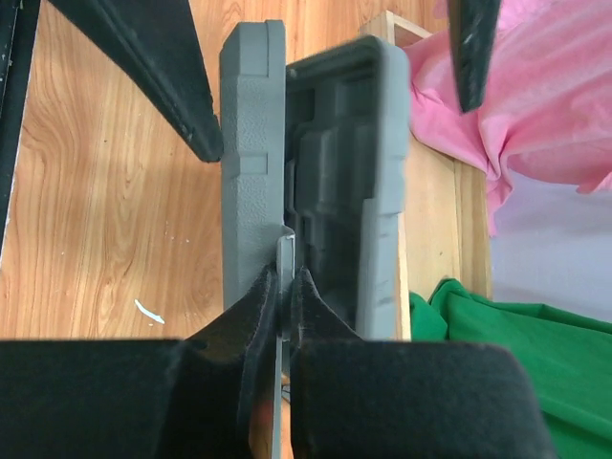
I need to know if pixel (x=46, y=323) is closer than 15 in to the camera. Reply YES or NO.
YES

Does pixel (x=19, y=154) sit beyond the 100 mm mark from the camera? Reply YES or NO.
YES

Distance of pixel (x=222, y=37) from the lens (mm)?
392 mm

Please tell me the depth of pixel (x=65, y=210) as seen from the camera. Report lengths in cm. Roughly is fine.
30 cm

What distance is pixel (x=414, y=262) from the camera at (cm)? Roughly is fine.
56 cm

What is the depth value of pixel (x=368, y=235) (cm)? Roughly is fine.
17 cm

